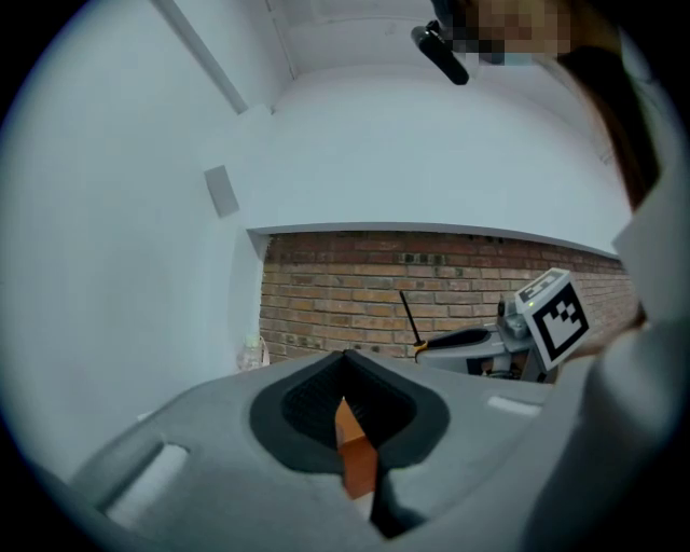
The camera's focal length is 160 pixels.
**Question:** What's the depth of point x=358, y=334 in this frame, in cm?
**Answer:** 69.6 cm

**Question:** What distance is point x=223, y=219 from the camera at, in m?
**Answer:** 0.675 m

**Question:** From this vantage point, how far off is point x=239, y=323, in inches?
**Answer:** 26.2 in

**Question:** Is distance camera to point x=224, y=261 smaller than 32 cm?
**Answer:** No

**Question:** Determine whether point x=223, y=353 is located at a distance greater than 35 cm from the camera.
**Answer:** Yes

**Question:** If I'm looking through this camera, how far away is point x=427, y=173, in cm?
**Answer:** 59.6 cm

